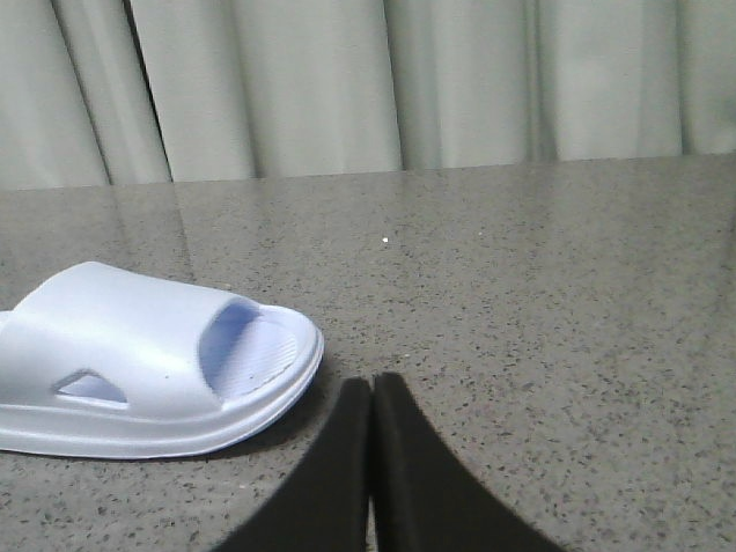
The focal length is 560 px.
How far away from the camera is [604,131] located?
0.592 m

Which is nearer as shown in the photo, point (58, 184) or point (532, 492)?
point (532, 492)

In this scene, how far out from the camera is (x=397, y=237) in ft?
1.445

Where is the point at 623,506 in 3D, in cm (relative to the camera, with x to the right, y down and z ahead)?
(8.7, 7.9, 19.6)

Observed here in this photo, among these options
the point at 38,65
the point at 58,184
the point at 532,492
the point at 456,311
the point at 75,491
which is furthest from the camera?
the point at 58,184

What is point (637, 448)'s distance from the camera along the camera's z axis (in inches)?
8.64

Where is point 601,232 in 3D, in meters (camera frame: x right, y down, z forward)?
(0.172, -0.032, 0.417)

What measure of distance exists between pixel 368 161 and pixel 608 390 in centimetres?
42.5

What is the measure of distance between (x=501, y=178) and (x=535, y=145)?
0.292 ft

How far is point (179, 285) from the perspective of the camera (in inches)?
11.31

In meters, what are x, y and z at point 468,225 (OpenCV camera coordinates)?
(0.080, -0.041, 0.452)

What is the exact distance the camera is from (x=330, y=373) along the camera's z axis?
11.08 inches

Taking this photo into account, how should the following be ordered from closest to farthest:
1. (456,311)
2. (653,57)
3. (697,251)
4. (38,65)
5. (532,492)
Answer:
(532,492) < (456,311) < (697,251) < (653,57) < (38,65)

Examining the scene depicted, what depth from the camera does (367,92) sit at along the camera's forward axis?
23.31 inches

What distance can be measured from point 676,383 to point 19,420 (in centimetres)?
28.3

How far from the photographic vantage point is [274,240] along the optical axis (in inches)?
18.00

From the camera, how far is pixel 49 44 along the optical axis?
0.602 metres

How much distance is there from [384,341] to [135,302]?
0.124m

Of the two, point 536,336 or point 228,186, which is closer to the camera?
point 536,336

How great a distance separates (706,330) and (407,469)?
26.6cm

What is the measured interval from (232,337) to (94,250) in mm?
253

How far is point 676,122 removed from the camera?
1.939 ft

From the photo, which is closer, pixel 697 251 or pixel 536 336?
pixel 536 336
